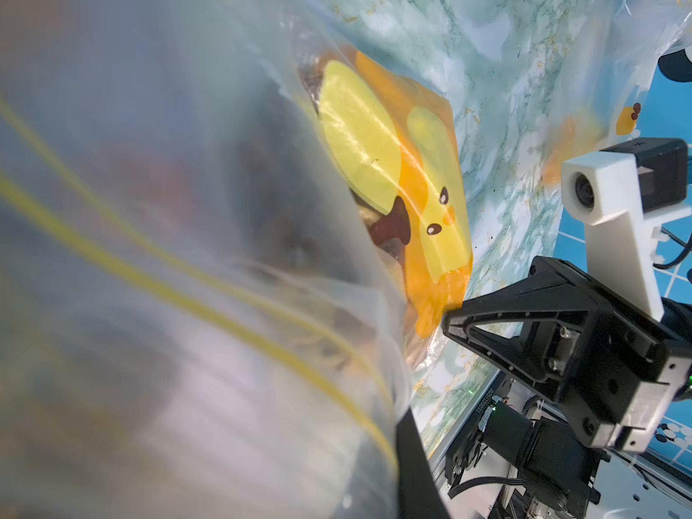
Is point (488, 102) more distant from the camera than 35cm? No
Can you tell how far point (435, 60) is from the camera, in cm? 16cm
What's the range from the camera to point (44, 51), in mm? 75mm
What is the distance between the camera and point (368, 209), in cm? 12cm
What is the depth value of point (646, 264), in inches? 5in
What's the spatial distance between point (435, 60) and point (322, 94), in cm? 11cm
